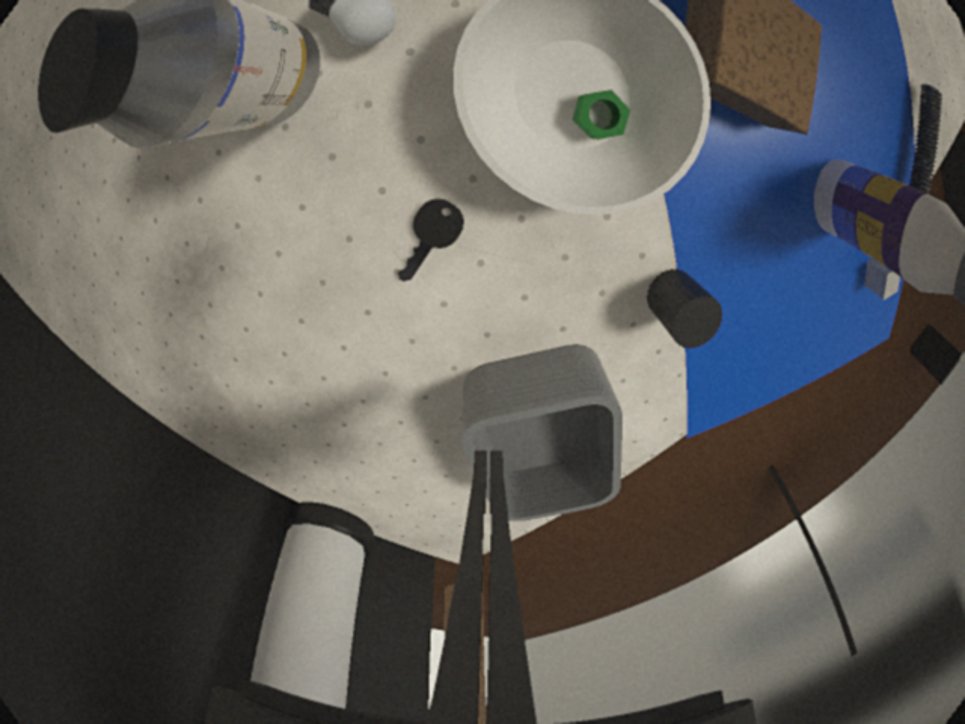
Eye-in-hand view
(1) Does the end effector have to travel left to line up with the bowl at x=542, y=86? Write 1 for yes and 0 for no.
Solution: 0
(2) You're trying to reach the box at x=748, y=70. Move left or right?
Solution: Right.
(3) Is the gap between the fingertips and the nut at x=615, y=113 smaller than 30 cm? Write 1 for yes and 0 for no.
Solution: 1
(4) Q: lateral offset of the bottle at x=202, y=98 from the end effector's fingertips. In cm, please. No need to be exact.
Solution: Estimate: 8 cm to the left.
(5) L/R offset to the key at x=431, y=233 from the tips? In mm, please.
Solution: For the key at x=431, y=233: 26 mm to the left.
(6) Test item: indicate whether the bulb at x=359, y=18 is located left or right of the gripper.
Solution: Left!
